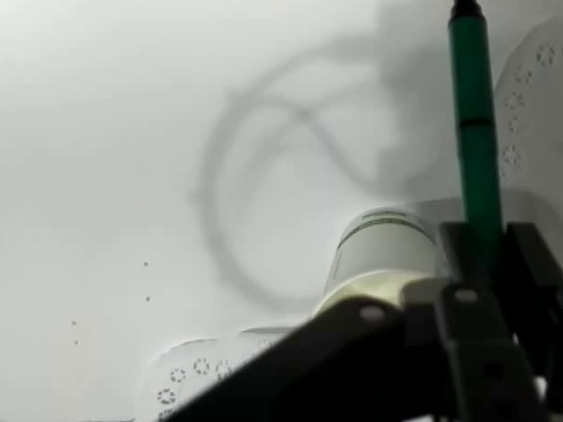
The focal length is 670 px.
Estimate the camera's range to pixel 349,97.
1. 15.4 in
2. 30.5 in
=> 1.
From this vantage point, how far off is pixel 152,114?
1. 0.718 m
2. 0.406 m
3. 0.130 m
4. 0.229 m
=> 2.
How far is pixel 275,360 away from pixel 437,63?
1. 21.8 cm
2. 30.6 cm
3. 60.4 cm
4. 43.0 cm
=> 2.
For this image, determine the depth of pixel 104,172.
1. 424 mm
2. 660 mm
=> 1.
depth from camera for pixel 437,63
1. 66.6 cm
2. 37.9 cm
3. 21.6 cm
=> 2.
